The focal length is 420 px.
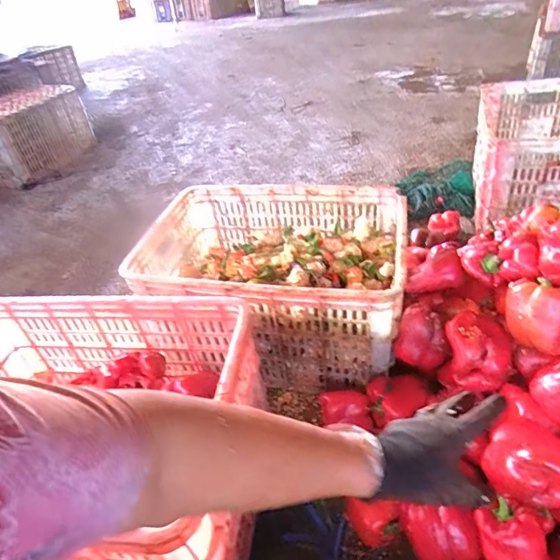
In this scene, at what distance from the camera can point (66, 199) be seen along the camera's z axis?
1.64 meters

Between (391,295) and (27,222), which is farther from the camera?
(27,222)

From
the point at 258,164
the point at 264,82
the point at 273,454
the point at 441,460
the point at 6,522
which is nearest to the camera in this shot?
the point at 6,522

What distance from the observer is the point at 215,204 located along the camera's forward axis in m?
1.03

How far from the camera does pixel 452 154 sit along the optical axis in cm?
163.6

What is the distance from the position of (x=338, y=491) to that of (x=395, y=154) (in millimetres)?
1490

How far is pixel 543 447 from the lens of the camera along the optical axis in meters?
0.51

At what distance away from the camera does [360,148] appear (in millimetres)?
1738

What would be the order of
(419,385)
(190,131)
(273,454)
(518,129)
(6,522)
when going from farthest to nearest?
(190,131) > (518,129) > (419,385) > (273,454) > (6,522)

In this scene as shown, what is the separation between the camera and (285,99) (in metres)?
2.36

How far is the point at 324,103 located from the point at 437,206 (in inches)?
46.25

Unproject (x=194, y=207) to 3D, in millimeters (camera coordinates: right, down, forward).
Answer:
(-209, -179, 1029)

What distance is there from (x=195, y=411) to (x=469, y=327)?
0.51m

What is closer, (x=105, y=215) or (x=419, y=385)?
(x=419, y=385)

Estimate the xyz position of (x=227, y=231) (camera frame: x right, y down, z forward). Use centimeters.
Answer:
(-13.2, -12.3, 106.1)

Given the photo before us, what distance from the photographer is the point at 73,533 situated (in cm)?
22.6

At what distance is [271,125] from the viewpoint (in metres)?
2.08

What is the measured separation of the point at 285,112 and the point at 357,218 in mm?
1475

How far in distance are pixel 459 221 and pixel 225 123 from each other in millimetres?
1423

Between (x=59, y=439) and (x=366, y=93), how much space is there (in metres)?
2.34

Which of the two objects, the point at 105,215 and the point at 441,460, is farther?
the point at 105,215

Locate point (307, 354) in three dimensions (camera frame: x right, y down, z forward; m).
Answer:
(0.051, 0.140, 0.800)

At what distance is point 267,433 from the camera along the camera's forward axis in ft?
1.09
